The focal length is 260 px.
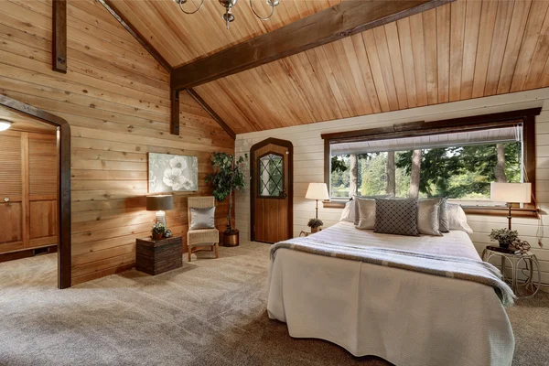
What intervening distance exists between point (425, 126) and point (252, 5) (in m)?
2.83

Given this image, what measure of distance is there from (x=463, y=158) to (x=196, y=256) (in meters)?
4.39

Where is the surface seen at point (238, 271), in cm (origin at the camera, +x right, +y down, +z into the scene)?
(-51, 124, 361)

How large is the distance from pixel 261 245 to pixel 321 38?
368 centimetres

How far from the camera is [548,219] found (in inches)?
120

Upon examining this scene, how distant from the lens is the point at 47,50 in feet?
9.93

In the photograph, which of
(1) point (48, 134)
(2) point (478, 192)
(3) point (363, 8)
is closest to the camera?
(3) point (363, 8)

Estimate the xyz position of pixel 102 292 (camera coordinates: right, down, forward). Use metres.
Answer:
(-1.98, 1.26, 2.97)

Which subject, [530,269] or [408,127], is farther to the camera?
[408,127]

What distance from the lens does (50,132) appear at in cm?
464

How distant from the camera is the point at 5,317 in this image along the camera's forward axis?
2.40 metres

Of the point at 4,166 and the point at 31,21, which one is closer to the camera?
the point at 31,21

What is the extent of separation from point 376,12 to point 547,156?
105 inches

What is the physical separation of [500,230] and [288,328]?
2716 mm

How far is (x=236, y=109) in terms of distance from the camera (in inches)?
194

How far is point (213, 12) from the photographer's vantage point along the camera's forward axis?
126 inches

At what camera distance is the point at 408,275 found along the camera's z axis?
171 cm

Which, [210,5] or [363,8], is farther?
[210,5]

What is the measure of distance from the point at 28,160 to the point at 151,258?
10.1ft

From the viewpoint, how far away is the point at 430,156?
3.92m

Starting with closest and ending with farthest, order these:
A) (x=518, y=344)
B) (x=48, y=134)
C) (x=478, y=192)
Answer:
(x=518, y=344)
(x=478, y=192)
(x=48, y=134)

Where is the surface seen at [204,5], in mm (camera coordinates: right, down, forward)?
(-865, -2198, 3174)

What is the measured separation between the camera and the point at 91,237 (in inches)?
133
